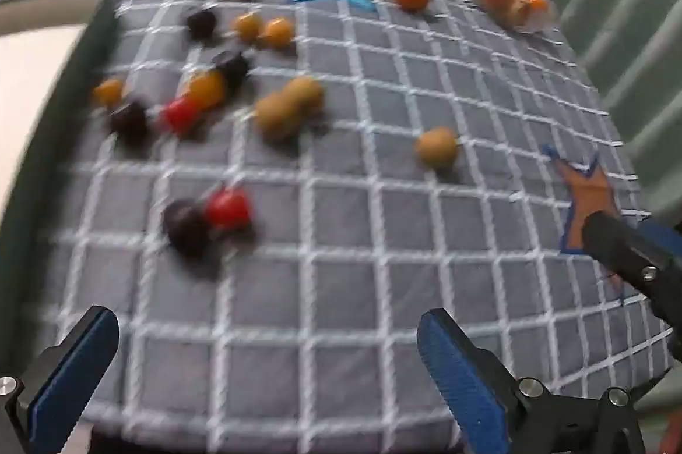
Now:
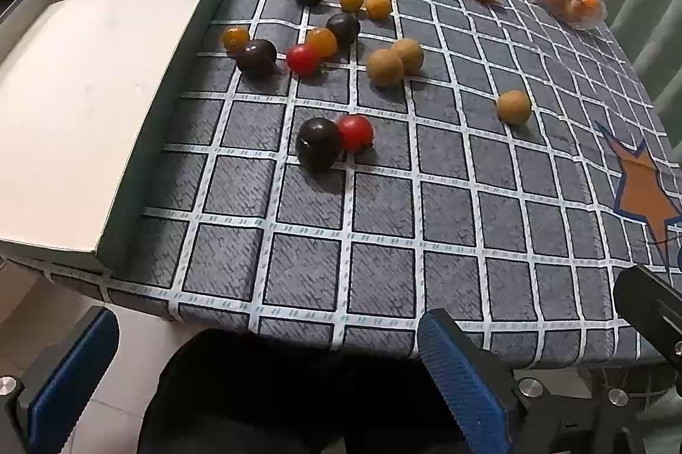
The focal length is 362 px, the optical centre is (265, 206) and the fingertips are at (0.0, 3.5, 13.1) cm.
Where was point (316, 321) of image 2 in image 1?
[189, 431]
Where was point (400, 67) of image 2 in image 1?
[293, 114]
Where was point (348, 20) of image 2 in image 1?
[237, 58]
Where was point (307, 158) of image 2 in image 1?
[176, 243]
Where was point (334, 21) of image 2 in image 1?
[223, 59]
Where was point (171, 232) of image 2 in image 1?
[43, 335]
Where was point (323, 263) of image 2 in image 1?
[195, 368]
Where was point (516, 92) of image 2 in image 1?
[439, 129]
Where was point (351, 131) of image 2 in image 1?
[222, 211]
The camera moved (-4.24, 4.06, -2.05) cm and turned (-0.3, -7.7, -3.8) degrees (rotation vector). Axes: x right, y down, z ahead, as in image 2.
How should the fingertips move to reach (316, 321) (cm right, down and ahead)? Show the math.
Same point in image 1: (189, 431)
Lens distortion: too large to triangulate
Depth by eye ≈ 15.5 cm
Right of the camera ≈ 2.3 cm
Down from the camera ≈ 5.1 cm
From the fingertips = (right, down, depth) - fingertips = (2.3, 5.1, 15.5) - (0.0, 3.5, 13.1) = (2.3, 1.6, 2.4) cm
Between the fingers? no
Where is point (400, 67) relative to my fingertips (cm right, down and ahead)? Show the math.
Same point in image 1: (293, 114)
Lens distortion: too large to triangulate
Depth by eye ≈ 20.6 cm
Right of the camera ≈ 8.5 cm
Down from the camera ≈ -8.8 cm
From the fingertips = (right, down, depth) - fingertips = (8.5, -8.8, 20.6) - (0.0, 3.5, 13.1) = (8.5, -12.3, 7.5) cm
Between the fingers? no
